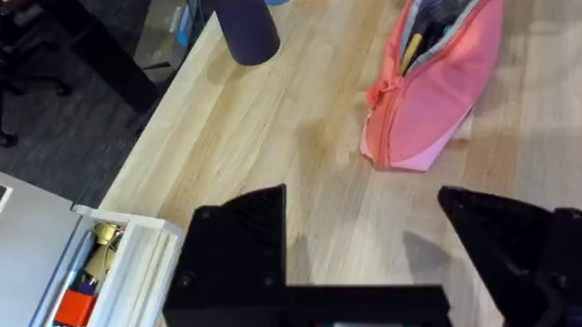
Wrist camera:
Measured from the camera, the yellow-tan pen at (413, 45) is 38.1 cm away.
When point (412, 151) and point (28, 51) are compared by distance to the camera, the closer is point (412, 151).
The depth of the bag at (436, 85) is 33.4 cm.
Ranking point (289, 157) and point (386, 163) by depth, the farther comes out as point (289, 157).
